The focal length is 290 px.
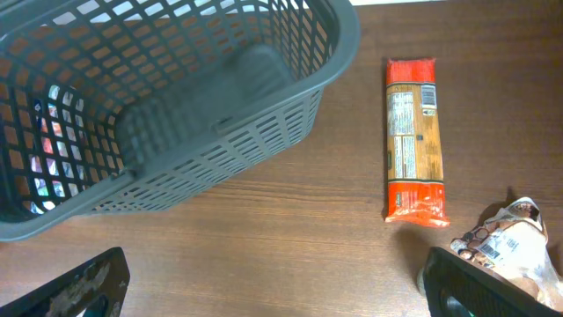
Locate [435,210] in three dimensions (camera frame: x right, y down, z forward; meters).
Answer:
(0.254, 0.085, 0.460)

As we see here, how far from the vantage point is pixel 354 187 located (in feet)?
1.679

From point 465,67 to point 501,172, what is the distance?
0.209 m

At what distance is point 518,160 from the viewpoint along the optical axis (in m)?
0.490

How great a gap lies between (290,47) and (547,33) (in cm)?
50.4

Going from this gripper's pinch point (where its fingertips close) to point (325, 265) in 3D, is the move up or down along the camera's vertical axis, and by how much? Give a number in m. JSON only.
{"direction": "down", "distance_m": 0.148}

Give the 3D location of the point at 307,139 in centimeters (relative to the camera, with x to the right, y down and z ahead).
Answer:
(5.4, -3.5, 54.6)

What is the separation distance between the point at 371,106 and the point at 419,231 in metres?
0.239

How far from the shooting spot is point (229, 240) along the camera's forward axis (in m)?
0.514

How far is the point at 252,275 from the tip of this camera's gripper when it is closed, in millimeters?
436

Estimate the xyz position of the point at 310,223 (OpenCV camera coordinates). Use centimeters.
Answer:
(5.5, 11.6, 50.5)

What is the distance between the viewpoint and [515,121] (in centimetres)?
50.8

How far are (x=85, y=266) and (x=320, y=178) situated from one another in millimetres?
467

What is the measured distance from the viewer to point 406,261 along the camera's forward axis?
0.470m

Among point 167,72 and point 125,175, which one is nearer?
point 125,175

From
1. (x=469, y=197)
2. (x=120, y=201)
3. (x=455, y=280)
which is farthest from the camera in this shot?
(x=469, y=197)

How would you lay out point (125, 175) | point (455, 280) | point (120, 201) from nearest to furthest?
point (455, 280) < point (125, 175) < point (120, 201)

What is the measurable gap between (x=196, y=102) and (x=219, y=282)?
1.113 feet

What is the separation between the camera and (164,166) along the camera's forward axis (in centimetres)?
27.6

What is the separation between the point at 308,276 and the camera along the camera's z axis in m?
0.482

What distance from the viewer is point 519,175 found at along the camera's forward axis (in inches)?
19.04

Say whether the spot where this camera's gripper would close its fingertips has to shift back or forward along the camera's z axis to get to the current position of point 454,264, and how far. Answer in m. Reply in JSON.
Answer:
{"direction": "back", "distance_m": 0.018}

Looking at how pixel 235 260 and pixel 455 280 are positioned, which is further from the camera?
pixel 235 260

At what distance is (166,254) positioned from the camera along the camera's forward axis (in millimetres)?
522

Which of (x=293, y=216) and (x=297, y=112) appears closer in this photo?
(x=297, y=112)

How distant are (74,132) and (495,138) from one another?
0.715 meters

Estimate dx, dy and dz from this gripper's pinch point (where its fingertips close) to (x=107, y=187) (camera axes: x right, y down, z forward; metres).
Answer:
(-0.161, -0.006, 0.172)
